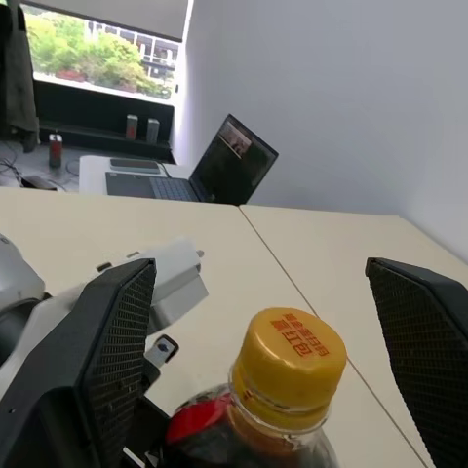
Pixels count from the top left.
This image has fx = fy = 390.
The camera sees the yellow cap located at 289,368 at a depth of 9.9 cm.
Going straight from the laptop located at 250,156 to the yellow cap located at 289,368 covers 79.5 cm.
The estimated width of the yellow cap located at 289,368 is 2.8 cm.
